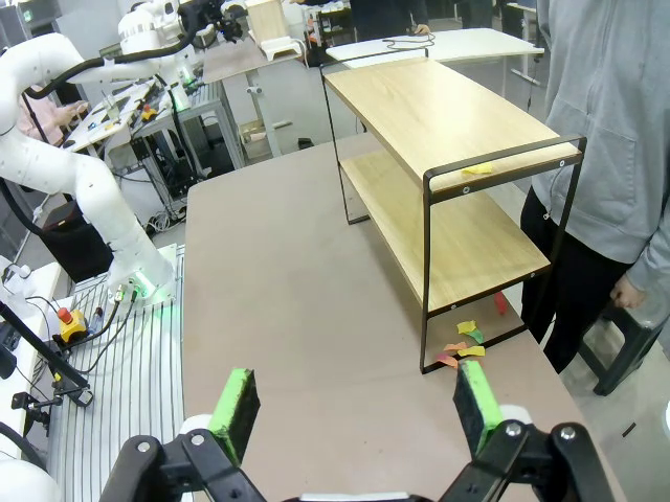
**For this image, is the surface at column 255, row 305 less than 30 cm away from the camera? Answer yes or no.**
No.

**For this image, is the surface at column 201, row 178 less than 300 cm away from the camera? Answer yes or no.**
Yes.

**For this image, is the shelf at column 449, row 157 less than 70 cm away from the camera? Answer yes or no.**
Yes.

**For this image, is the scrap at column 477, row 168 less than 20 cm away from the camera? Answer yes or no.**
No.

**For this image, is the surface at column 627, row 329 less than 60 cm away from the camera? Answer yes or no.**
No.

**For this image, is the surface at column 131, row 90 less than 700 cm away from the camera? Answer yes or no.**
Yes.

